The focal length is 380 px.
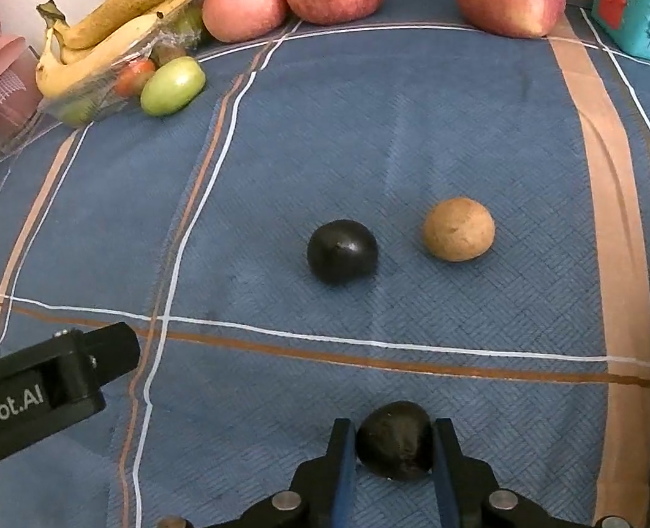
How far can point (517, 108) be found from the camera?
161mm

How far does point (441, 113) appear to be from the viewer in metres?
0.172

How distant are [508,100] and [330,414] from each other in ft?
0.562

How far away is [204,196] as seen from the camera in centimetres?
19.6

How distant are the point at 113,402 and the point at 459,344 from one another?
16.4cm

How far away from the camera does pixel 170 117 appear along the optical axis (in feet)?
0.809

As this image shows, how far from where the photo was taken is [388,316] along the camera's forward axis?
138 millimetres

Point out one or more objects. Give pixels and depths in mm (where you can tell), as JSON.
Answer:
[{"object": "blue checked tablecloth", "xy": [390, 127], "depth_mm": 177}, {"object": "brown round fruit", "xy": [457, 230], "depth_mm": 124}, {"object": "clear plastic tray", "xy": [83, 95]}]

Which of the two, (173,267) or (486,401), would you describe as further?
(173,267)

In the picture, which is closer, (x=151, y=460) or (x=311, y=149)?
(x=151, y=460)

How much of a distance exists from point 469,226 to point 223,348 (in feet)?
0.355

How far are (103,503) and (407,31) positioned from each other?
0.331 meters

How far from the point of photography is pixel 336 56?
0.723ft

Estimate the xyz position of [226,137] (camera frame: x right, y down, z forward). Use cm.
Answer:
(-6.0, -7.7, 21.2)

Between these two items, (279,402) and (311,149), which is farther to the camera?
(311,149)

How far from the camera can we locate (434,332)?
0.428 feet

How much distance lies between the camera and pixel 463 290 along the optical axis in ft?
0.439

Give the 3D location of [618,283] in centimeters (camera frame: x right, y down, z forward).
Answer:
(11.3, 0.3, 11.5)
